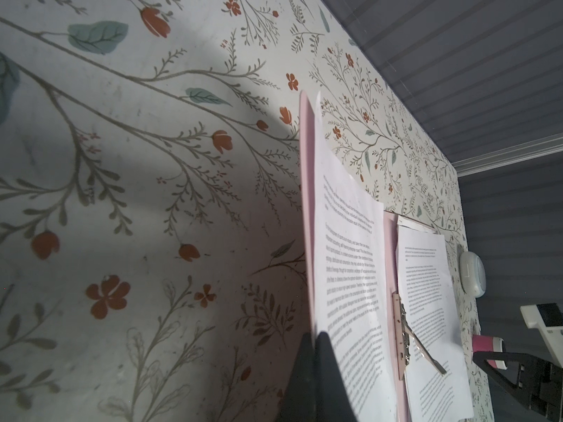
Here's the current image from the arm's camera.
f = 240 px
<question>Would a 33 cm advance of the TCP along its approach vector fall short of the sheet located at (439, 394)? Answer yes or no.</question>
<answer>No</answer>
<question>How far do the fingertips need to slide left or right to match up with the sheet located at (439, 394) (cm)? No need to be exact.</question>
<answer>Right by 18 cm</answer>
<question>vertical distance from gripper axis to the sheet located at (439, 394) (end-effector frame) (cm)? No need to be exact.</question>
<answer>Down by 29 cm</answer>
